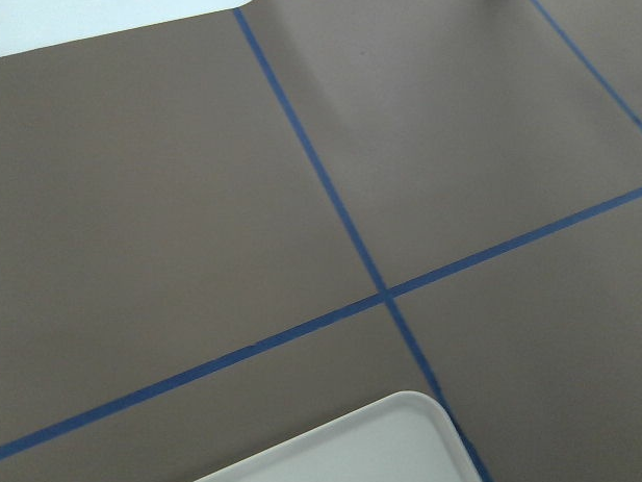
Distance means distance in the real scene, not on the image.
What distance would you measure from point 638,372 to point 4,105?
26.73 inches

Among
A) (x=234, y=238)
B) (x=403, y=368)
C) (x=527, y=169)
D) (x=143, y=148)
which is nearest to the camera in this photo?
(x=403, y=368)

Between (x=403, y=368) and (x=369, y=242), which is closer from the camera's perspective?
(x=403, y=368)

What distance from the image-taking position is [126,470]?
37.2cm

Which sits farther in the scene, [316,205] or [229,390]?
[316,205]

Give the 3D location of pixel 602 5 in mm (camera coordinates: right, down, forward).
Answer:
(394, -329, 676)

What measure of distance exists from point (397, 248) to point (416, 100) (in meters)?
0.193

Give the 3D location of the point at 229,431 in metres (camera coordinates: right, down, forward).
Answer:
(-0.074, 0.155, 0.392)

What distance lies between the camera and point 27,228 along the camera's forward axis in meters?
0.445

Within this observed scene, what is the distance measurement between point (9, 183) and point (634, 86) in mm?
725

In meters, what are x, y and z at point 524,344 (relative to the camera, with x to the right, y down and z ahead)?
(0.190, 0.096, 0.451)

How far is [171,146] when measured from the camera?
19.68 inches

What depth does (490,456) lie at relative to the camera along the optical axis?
1.332ft

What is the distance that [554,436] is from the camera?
0.418 meters

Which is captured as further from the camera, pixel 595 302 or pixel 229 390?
pixel 595 302

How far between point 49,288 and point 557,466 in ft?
1.521

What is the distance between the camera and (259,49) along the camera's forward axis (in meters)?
0.569

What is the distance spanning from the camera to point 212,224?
0.468 meters

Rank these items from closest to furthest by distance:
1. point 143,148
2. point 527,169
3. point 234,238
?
point 234,238 < point 143,148 < point 527,169

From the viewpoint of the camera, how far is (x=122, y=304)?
16.75 inches

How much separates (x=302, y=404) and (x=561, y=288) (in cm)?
27.9

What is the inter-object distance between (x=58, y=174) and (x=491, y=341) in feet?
1.458

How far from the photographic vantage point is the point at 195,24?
1.880 feet
